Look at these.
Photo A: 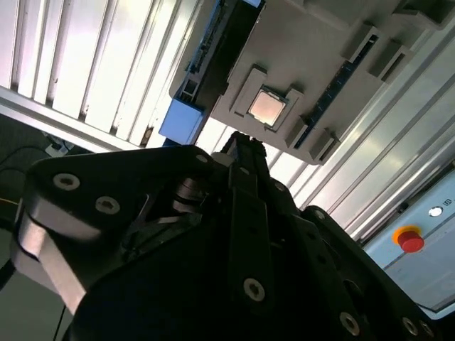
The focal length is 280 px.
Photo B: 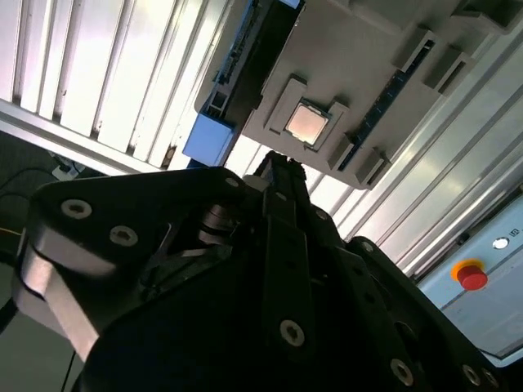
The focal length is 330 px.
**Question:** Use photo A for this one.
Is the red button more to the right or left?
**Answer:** Right.

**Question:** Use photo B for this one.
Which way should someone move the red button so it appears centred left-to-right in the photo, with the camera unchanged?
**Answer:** Left.

